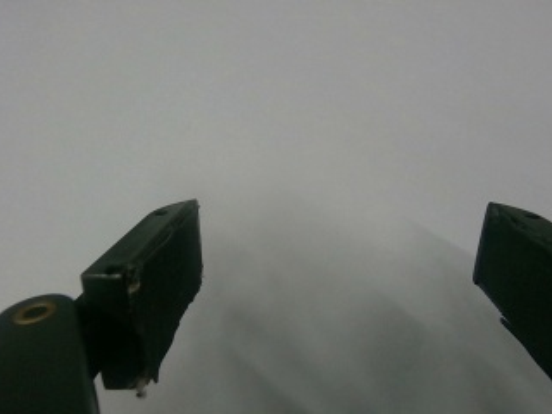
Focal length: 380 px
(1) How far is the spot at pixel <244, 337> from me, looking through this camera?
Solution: Close to 12.7 centimeters.
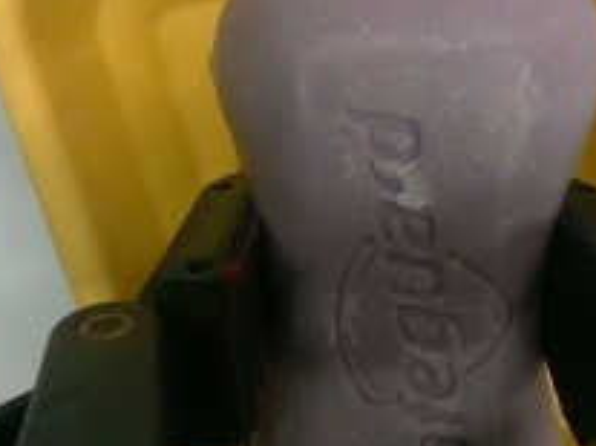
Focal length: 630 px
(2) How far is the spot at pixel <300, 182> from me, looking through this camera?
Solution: Close to 6.8 centimeters.
